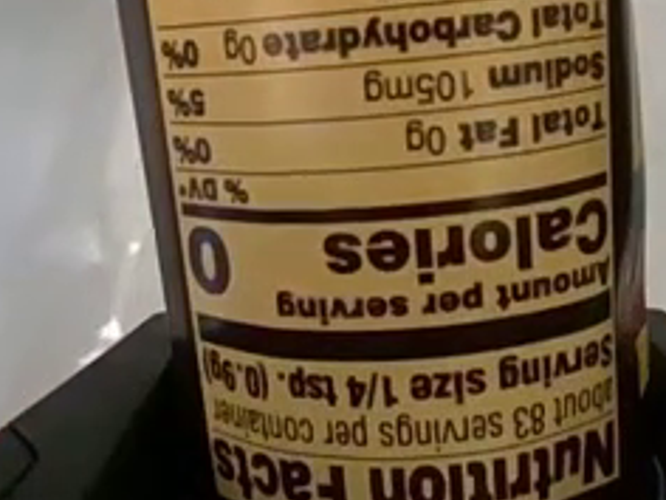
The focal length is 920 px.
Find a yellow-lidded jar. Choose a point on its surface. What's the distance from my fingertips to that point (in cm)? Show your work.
Where the fingertips would meet: pixel (404, 363), depth: about 11.0 cm
Yellow-lidded jar: pixel (382, 170), depth: about 6.8 cm
Forward = object depth - fingertip depth = 6.8 - 11.0 = -4.2 cm
Right of the fingertips: about -0.5 cm
Down from the fingertips: about -2.1 cm
Total distance = sqrt(forward^2 + right^2 + down^2) = sqrt((-4.2)^2 + (-0.5)^2 + (-2.1)^2) = 4.7 cm
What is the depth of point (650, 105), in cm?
29.4
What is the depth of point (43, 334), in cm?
28.3
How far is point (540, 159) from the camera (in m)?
0.070
